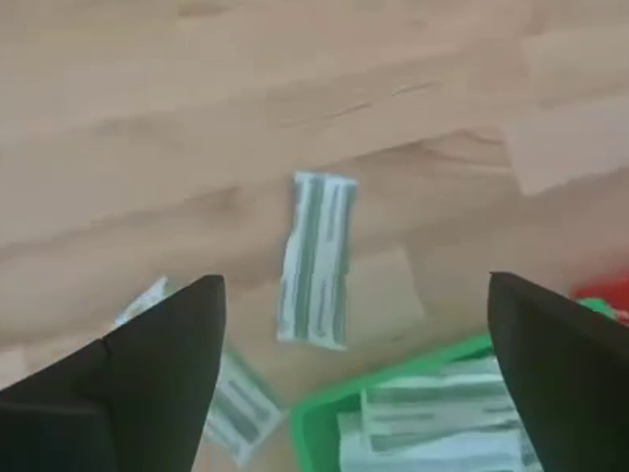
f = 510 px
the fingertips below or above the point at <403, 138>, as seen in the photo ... below
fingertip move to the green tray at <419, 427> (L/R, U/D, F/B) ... right: 3.8cm; down: 12.3cm; forward: 9.1cm
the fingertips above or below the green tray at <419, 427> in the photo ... above
